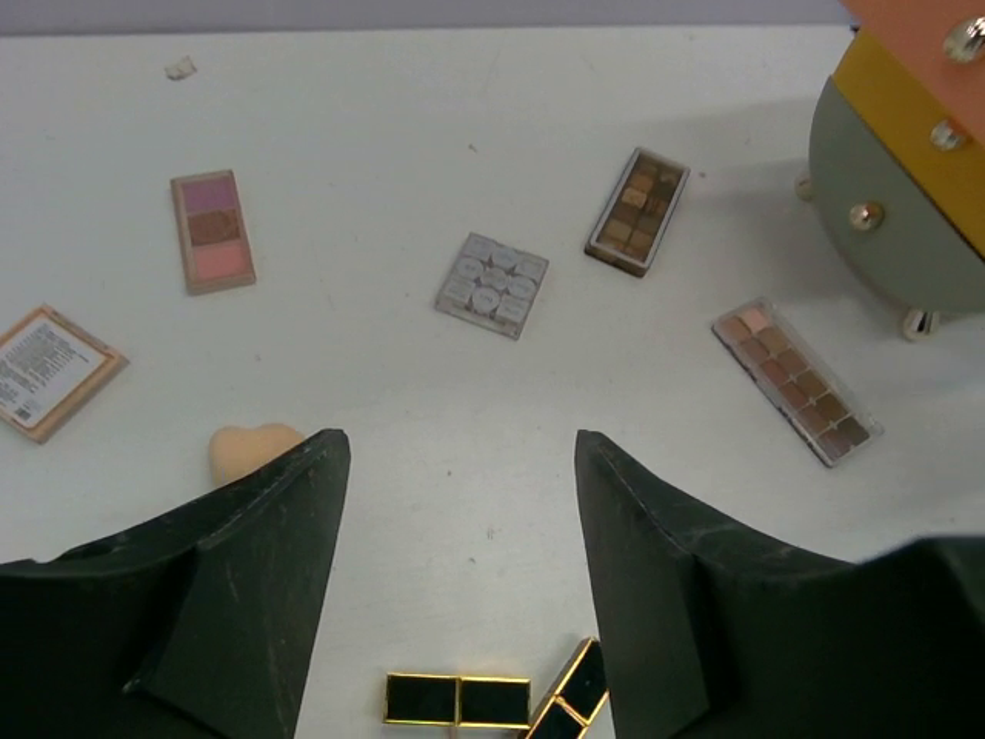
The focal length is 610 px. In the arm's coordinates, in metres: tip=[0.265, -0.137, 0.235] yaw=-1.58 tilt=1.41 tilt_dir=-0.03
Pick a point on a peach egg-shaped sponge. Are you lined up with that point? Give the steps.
Peach egg-shaped sponge: at (237, 450)
Spot straight below the gripper: (418, 602)
Error right in the image ~ -0.107 m
Error up in the image ~ 0.073 m
Image right, in the arm's axes = (cos(yaw), sin(yaw)) = (cos(-1.58), sin(-1.58)) = (-0.009, -1.000)
Image up, in the arm's axes = (-sin(yaw), cos(yaw)) = (1.000, -0.009)
Move = error right * image right + error up * image up = -0.107 * (-0.009, -1.000) + 0.073 * (1.000, -0.009) = (0.074, 0.106) m
Target = tip + move = (0.265, -0.137) + (0.074, 0.106) = (0.339, -0.031) m
Distance to move = sqrt(0.074**2 + 0.106**2) = 0.129 m
Lined up (within 0.02 m)? 0.129 >= 0.02, so no
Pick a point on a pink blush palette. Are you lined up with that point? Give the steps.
Pink blush palette: at (217, 257)
Spot straight below the gripper: (418, 602)
Error right in the image ~ -0.156 m
Error up in the image ~ 0.227 m
Image right, in the arm's axes = (cos(yaw), sin(yaw)) = (cos(-1.58), sin(-1.58)) = (-0.009, -1.000)
Image up, in the arm's axes = (-sin(yaw), cos(yaw)) = (1.000, -0.009)
Move = error right * image right + error up * image up = -0.156 * (-0.009, -1.000) + 0.227 * (1.000, -0.009) = (0.228, 0.154) m
Target = tip + move = (0.265, -0.137) + (0.228, 0.154) = (0.493, 0.017) m
Distance to move = sqrt(0.228**2 + 0.154**2) = 0.275 m
Lined up (within 0.02 m)? 0.275 >= 0.02, so no
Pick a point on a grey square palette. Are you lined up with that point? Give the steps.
Grey square palette: at (490, 288)
Spot straight below the gripper: (418, 602)
Error right in the image ~ 0.039 m
Error up in the image ~ 0.213 m
Image right, in the arm's axes = (cos(yaw), sin(yaw)) = (cos(-1.58), sin(-1.58)) = (-0.009, -1.000)
Image up, in the arm's axes = (-sin(yaw), cos(yaw)) = (1.000, -0.009)
Move = error right * image right + error up * image up = 0.039 * (-0.009, -1.000) + 0.213 * (1.000, -0.009) = (0.213, -0.041) m
Target = tip + move = (0.265, -0.137) + (0.213, -0.041) = (0.478, -0.178) m
Distance to move = sqrt(0.213**2 + (-0.041)**2) = 0.217 m
Lined up (within 0.02 m)? 0.217 >= 0.02, so no
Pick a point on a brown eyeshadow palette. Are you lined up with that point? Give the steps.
Brown eyeshadow palette: at (805, 391)
Spot straight below the gripper: (418, 602)
Error right in the image ~ 0.270 m
Error up in the image ~ 0.147 m
Image right, in the arm's axes = (cos(yaw), sin(yaw)) = (cos(-1.58), sin(-1.58)) = (-0.009, -1.000)
Image up, in the arm's axes = (-sin(yaw), cos(yaw)) = (1.000, -0.009)
Move = error right * image right + error up * image up = 0.270 * (-0.009, -1.000) + 0.147 * (1.000, -0.009) = (0.145, -0.271) m
Target = tip + move = (0.265, -0.137) + (0.145, -0.271) = (0.410, -0.408) m
Distance to move = sqrt(0.145**2 + (-0.271)**2) = 0.307 m
Lined up (within 0.02 m)? 0.307 >= 0.02, so no
